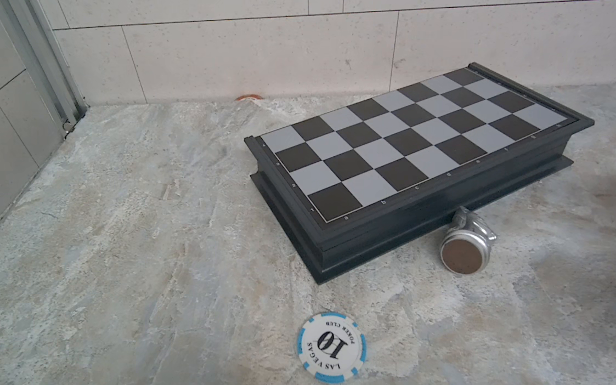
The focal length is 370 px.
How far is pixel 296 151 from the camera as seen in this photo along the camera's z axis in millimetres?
287

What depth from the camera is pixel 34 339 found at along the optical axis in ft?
0.726

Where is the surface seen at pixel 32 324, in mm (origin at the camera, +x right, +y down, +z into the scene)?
(-181, 81, 229)

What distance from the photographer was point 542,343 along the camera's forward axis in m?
0.213

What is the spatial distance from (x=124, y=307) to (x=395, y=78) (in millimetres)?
373

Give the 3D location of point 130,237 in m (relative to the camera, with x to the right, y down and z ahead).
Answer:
(-0.139, 0.034, 0.281)

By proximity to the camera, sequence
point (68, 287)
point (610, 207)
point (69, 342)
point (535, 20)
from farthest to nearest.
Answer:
point (535, 20), point (610, 207), point (68, 287), point (69, 342)

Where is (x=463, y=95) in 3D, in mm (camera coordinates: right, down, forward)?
(138, -79, 340)

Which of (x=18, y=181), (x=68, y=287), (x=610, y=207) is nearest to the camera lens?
(x=68, y=287)

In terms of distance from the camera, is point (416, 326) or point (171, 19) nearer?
point (416, 326)

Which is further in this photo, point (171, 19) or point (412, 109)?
point (171, 19)

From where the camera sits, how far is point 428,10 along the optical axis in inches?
16.29

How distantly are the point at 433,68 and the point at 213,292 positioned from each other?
355 mm

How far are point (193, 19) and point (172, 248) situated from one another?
10.32 inches

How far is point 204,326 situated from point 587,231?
0.276m

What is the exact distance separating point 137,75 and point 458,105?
367 mm

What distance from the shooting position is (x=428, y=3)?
0.409m

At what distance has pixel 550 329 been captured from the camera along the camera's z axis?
0.219 meters

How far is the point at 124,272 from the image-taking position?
0.258 m

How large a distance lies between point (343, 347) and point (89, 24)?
42.8 cm

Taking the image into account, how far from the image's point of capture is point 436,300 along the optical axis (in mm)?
234

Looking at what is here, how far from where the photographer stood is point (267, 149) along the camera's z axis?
290 millimetres

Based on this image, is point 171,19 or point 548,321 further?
point 171,19
